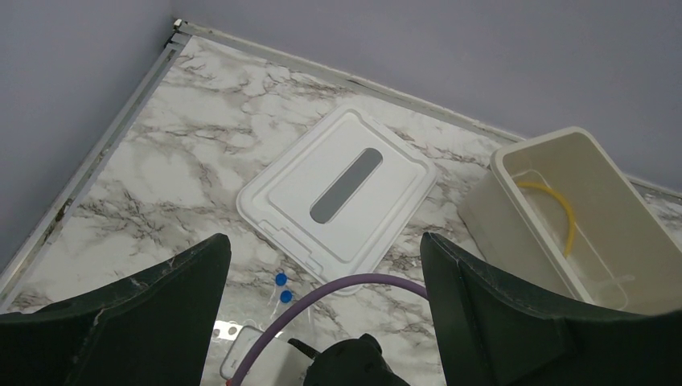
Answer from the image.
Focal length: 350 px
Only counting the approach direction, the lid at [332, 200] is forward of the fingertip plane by 10in.
